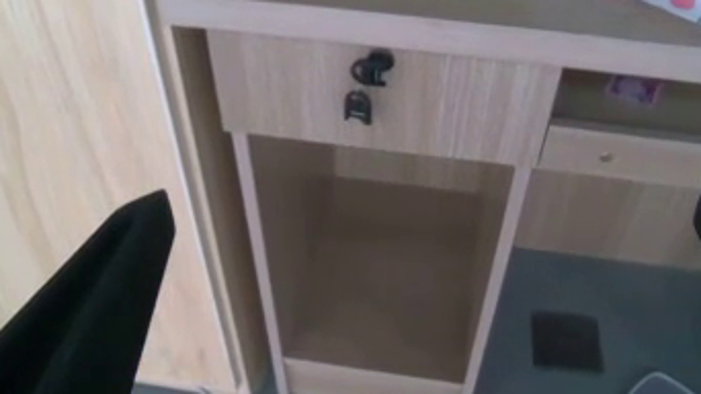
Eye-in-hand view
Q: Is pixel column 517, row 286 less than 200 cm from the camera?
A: Yes.
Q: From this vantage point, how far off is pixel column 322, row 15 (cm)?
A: ~52.5 cm.
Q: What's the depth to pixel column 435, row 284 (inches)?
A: ~40.4 in.
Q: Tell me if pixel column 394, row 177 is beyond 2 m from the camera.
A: No.
